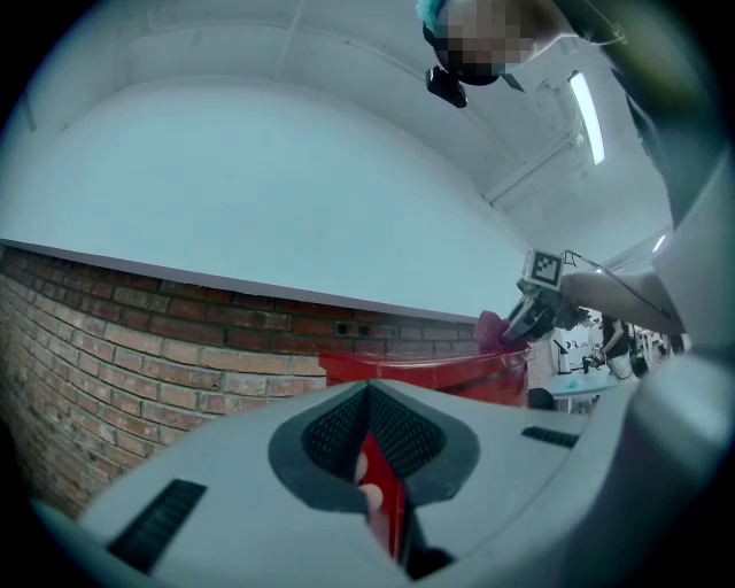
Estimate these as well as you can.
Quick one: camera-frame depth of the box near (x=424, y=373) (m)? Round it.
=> 0.13 m.
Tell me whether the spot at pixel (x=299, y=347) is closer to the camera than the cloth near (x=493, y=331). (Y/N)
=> N.
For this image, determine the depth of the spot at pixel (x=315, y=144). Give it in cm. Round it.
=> 58 cm.
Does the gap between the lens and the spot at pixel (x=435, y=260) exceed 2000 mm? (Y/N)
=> N.
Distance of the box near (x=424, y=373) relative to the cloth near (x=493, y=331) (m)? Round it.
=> 0.28 m.
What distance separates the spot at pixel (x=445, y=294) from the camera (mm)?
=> 623 mm.
